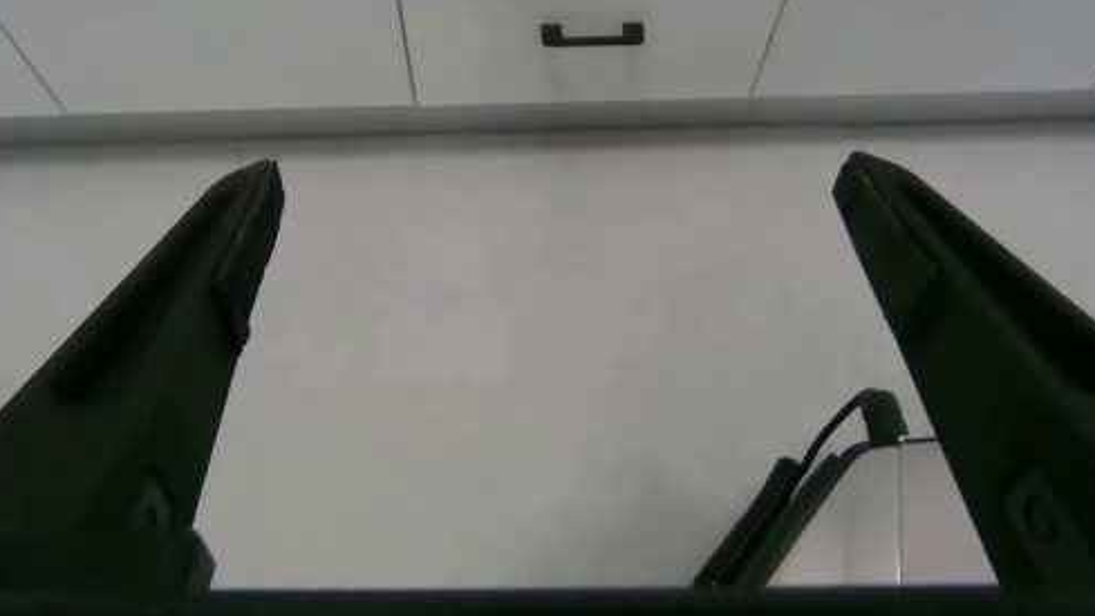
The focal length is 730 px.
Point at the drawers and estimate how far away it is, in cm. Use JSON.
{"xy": [469, 16], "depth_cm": 66.6}
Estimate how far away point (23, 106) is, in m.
0.741
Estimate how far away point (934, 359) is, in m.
0.101
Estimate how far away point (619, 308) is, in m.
0.738
